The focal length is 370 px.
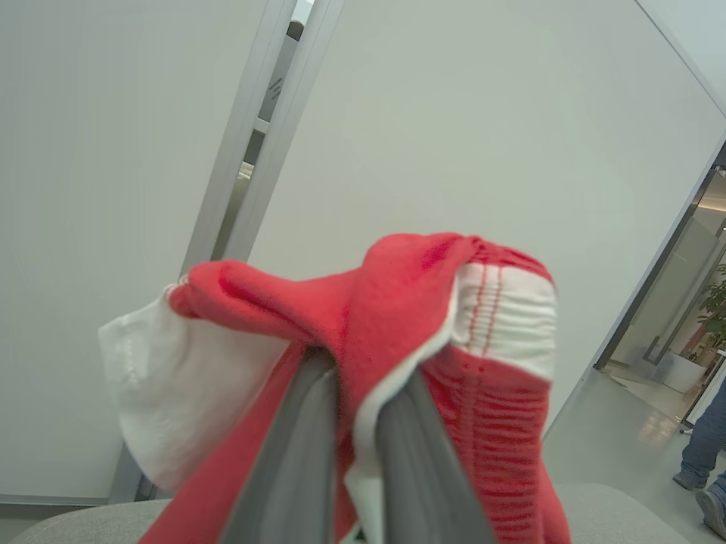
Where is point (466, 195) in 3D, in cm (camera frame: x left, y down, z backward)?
(-17.5, -13.0, -63.8)

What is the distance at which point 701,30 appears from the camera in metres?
0.68

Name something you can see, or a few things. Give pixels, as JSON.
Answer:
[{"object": "jersey", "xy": [405, 302]}]

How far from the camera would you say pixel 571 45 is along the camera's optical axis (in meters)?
0.60

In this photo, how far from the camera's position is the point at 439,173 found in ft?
1.98

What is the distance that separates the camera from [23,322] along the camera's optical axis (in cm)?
47.5

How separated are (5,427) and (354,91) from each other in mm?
726

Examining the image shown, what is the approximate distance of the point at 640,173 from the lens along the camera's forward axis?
763 mm

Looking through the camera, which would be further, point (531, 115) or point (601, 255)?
point (601, 255)

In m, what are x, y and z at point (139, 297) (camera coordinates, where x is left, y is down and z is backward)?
(0.328, 0.038, -0.521)

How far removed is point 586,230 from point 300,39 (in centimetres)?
65.5

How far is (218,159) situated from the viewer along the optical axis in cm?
49.1

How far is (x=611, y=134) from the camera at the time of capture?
2.283 feet

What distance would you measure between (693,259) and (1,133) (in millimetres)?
4645

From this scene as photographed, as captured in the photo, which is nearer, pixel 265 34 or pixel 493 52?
pixel 265 34

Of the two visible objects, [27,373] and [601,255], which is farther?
[601,255]

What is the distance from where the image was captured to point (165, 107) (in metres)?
0.45

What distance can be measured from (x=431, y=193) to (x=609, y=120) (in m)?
0.37
